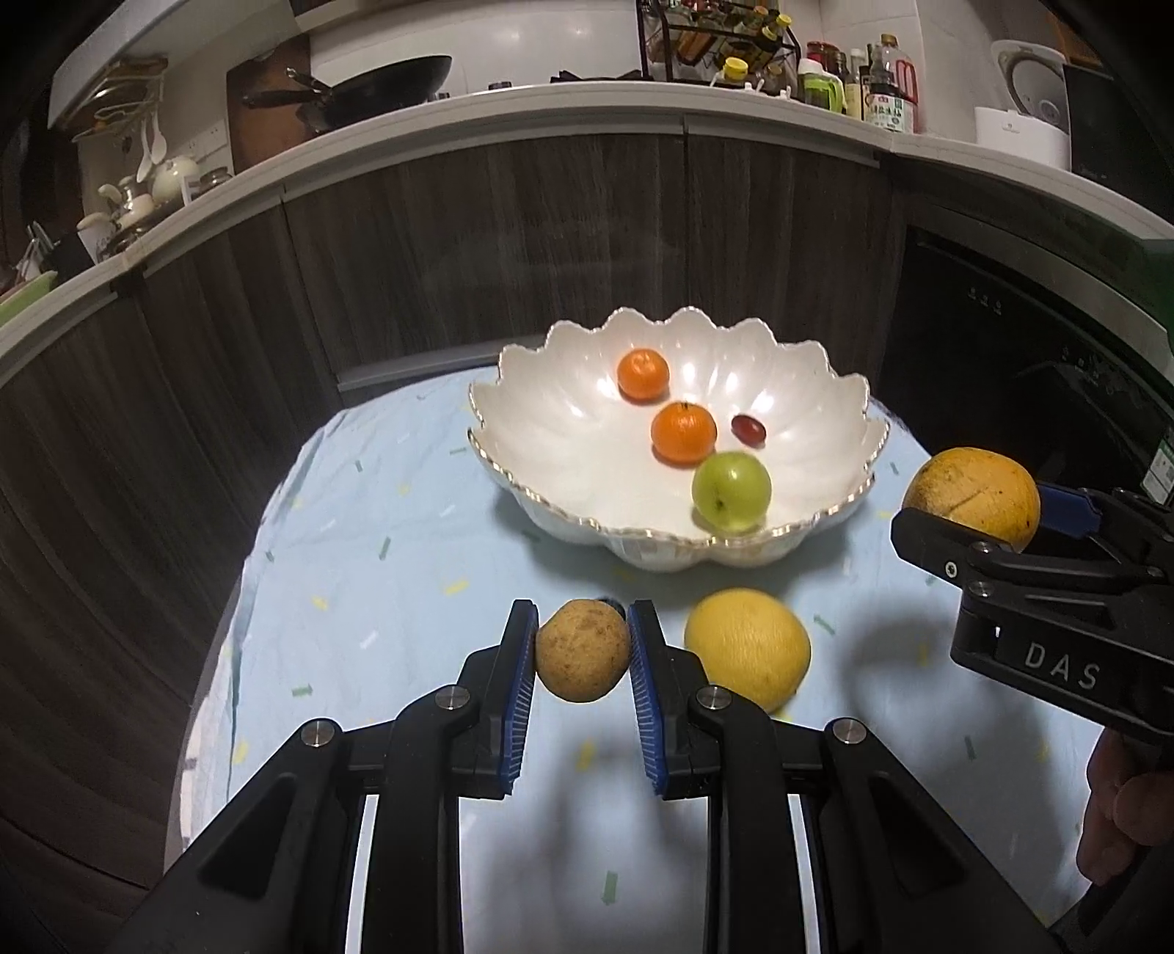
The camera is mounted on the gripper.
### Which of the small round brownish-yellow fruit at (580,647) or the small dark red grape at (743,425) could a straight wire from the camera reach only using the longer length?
the small dark red grape

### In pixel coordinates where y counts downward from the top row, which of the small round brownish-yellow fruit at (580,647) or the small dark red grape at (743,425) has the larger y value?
the small round brownish-yellow fruit

